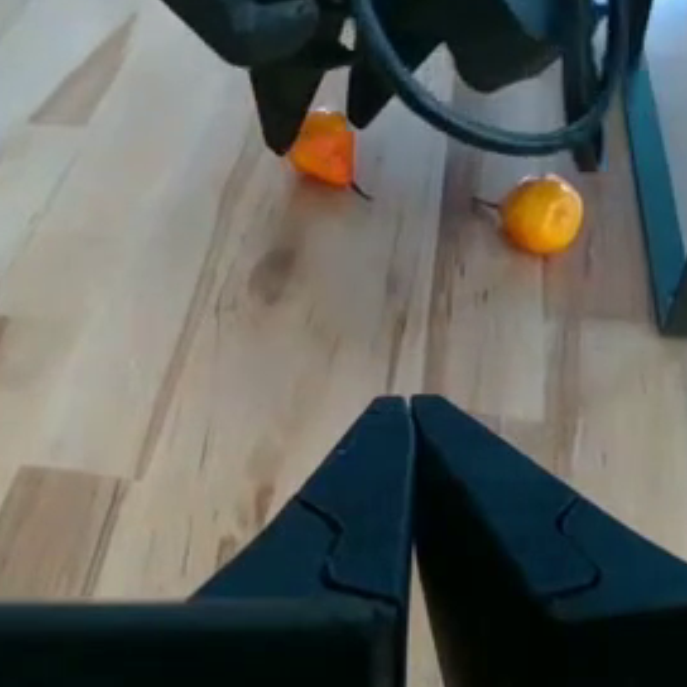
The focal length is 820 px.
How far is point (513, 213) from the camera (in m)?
0.335
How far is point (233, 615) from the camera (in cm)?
3.5
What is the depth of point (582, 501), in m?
0.074
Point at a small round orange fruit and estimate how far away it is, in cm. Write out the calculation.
Position in the image: (544, 215)
Edge pixels: (503, 235), (579, 196)
Span in pixels = √((579 - 503)² + (235 - 196)²) = 85 px
True span ≈ 3.4 cm
Distance from the camera = focal length × true span / span in pixels = 820 × 3.4 / 85 = 32.8 cm
